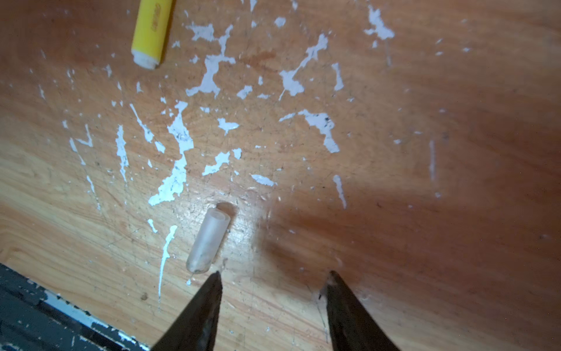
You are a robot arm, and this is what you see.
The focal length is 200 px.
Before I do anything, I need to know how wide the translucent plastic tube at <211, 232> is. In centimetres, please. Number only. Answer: 1.5
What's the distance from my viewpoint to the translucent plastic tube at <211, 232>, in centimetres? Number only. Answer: 11.9
